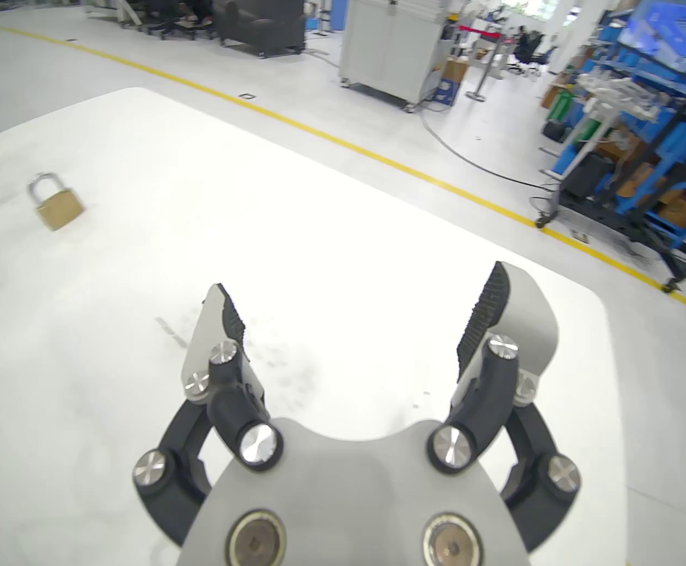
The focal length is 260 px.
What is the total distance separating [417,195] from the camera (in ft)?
5.32

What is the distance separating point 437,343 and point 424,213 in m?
0.21

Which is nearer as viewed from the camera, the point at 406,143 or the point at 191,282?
the point at 191,282

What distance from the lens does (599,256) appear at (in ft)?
4.78

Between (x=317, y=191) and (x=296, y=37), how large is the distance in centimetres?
372.6

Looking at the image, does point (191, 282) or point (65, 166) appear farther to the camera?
point (65, 166)

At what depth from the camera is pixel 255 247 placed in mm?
317

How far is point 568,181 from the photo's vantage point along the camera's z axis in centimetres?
160.8

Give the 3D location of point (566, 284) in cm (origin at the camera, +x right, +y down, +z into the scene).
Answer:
(30.6, 0.2, 34.4)

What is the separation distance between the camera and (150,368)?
0.22 m

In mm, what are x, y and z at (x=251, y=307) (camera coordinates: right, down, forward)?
(-91, 24, 270)

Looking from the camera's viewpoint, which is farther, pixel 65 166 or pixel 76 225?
pixel 65 166

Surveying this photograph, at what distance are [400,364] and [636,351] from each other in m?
1.53

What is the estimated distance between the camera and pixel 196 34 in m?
3.09

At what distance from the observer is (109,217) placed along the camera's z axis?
318 mm

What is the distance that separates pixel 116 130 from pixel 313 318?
1.672 ft

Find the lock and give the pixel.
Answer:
(59, 207)

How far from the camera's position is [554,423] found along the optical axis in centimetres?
23.8
